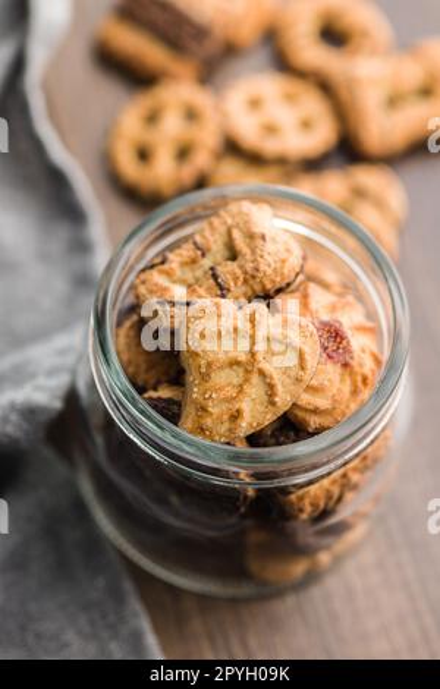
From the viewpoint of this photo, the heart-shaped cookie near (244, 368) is 45.8 cm away.
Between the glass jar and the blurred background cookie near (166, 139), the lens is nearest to the glass jar.
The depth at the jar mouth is 45.0 cm.
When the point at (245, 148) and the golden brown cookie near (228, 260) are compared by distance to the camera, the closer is the golden brown cookie near (228, 260).
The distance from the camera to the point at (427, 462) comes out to 59.2 cm.
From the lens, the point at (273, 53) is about 68.4 cm away.
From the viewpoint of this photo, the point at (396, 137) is 65.1 cm away.
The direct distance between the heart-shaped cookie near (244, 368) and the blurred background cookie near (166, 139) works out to 22.1 cm.
